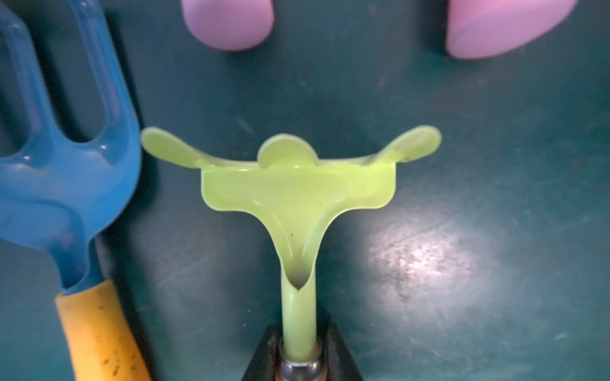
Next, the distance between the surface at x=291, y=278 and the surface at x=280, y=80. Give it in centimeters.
6.8 centimeters
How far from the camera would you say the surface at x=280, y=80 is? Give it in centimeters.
7.8 centimeters
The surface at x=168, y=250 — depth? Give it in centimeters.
9.6 centimeters
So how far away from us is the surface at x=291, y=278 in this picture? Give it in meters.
0.078 meters
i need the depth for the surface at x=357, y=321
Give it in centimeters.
9.4 centimeters
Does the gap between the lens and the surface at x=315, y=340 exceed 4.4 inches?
no
